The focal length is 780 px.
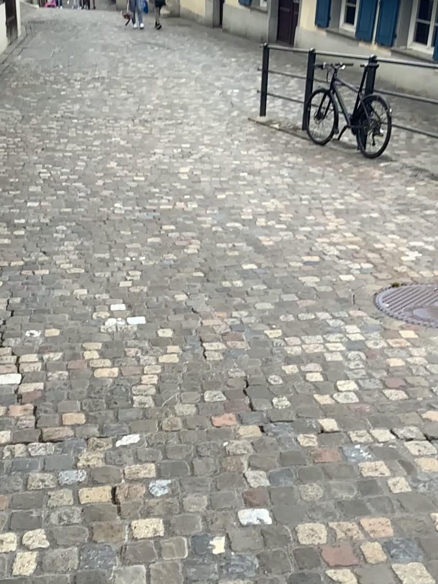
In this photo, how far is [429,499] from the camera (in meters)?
2.42

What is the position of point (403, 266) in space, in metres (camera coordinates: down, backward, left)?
(-0.15, -4.70, -1.10)

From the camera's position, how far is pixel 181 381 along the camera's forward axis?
322 cm

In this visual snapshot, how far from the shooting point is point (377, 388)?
3177mm

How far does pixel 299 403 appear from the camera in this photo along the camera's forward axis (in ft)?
10.00

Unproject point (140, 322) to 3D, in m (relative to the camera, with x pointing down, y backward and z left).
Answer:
(0.15, -3.83, 0.38)

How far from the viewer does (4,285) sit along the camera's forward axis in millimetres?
4229

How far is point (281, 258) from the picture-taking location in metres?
4.70

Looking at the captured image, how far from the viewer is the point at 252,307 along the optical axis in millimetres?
4039

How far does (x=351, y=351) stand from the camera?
3.54m

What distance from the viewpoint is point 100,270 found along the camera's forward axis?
4452mm
